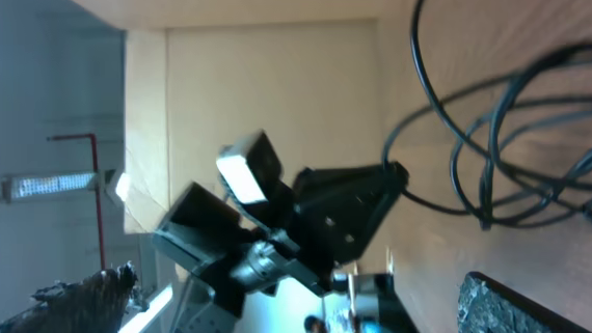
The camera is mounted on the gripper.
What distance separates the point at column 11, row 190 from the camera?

Roughly 2328 mm.

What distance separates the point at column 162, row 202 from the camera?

Roughly 1080 mm.

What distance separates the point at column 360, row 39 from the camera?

Roughly 1050 mm.

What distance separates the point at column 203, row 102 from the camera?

Roughly 1063 mm.

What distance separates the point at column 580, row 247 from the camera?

Roughly 273 mm.

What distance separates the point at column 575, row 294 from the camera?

Roughly 281 mm.

